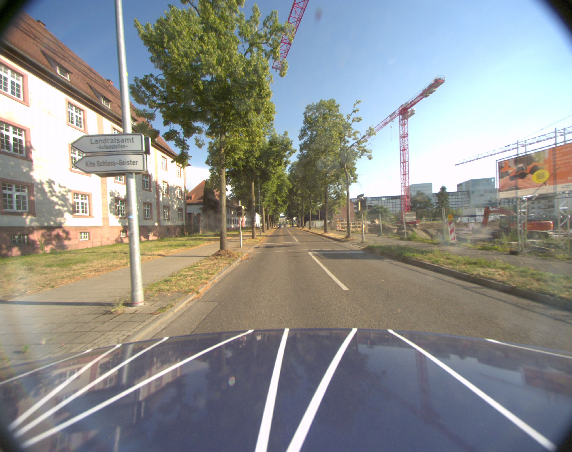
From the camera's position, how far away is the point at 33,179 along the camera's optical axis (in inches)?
484

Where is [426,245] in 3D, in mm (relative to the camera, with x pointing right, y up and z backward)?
(7928, -977, -11425)

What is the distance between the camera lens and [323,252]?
37.2ft

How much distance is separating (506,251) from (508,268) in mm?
3364

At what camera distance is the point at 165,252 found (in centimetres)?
1205

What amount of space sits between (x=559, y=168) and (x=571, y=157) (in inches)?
18.6

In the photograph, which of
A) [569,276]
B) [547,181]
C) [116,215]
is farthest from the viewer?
[116,215]

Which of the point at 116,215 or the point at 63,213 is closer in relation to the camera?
the point at 63,213

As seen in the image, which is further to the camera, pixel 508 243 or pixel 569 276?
pixel 508 243

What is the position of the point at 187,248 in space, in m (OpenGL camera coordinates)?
(-6.87, -1.38, -13.91)

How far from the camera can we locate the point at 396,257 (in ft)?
28.5

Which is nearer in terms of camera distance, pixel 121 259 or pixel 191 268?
pixel 191 268

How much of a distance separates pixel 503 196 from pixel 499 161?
1.84m

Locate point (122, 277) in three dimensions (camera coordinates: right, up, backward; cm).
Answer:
(-560, -166, -681)

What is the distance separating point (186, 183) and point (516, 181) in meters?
36.0

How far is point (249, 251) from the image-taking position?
534 inches

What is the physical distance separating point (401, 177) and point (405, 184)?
356 centimetres

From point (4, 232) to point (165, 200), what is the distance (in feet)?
52.4

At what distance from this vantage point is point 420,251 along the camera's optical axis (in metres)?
9.15

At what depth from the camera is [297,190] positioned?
35827 millimetres

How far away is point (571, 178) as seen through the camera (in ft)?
26.1

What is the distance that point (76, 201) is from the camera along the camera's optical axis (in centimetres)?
1501

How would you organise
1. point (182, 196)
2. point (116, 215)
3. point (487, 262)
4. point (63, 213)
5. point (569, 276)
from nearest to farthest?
1. point (569, 276)
2. point (487, 262)
3. point (63, 213)
4. point (116, 215)
5. point (182, 196)
